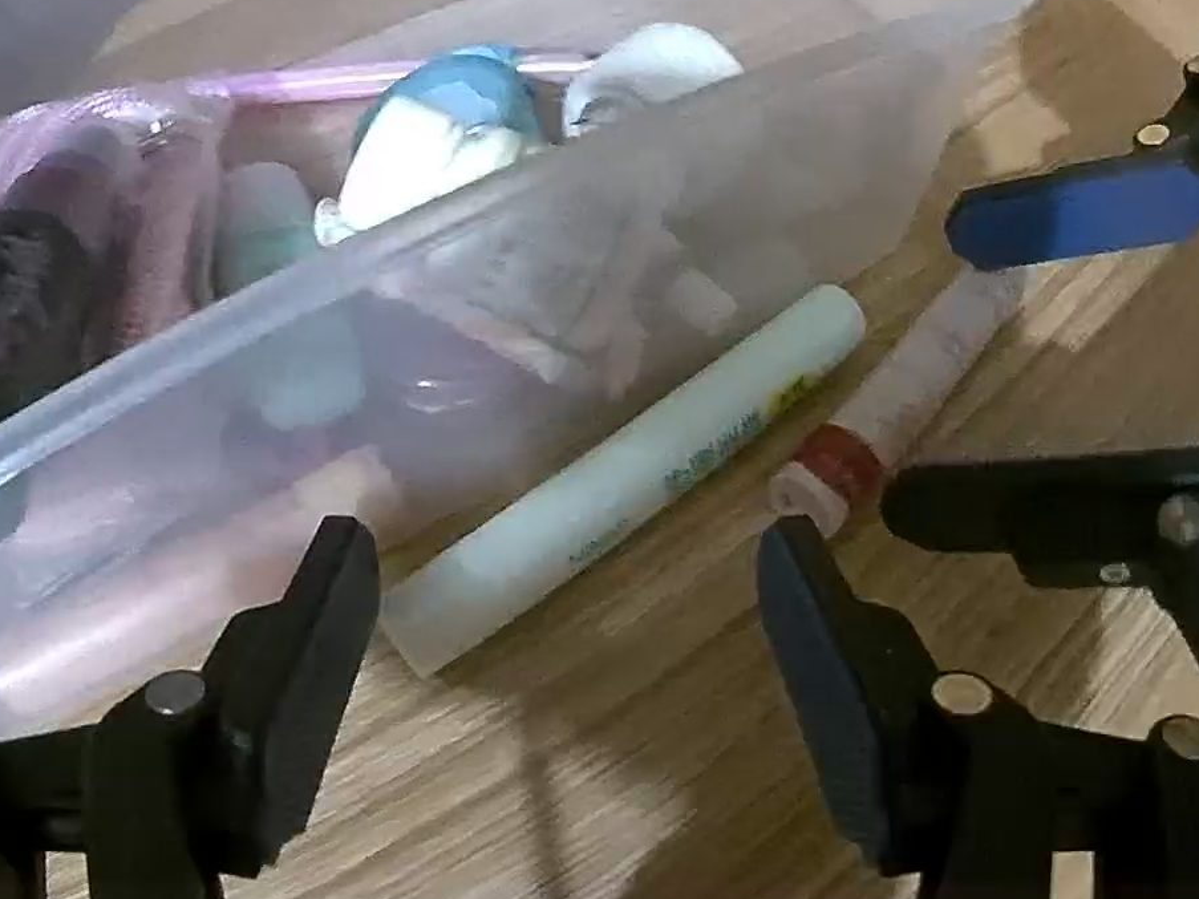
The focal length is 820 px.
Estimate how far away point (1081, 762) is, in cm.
6.2
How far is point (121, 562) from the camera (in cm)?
9.5
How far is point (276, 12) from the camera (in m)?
0.212
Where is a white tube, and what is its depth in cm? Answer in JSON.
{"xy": [551, 534], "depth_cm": 12.9}
